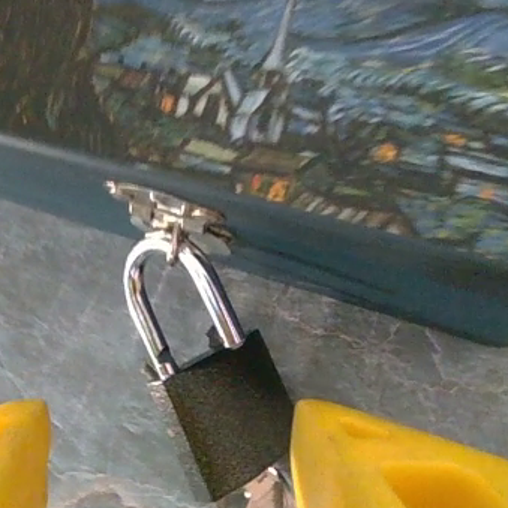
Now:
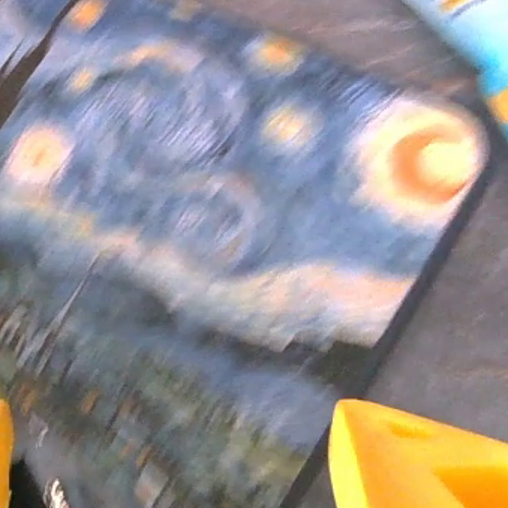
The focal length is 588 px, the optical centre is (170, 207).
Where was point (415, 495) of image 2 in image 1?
on the gripper
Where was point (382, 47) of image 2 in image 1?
out of view
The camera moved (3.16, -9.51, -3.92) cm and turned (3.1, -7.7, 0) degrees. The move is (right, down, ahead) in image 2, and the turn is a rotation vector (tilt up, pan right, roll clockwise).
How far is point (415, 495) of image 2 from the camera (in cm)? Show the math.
Match in image 1: it moves with the camera, so can't triangulate
Estimated depth ≈ 6.4 cm
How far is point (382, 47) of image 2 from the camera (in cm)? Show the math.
Match in image 1: out of view, so can't triangulate
Estimated depth ≈ 24.4 cm
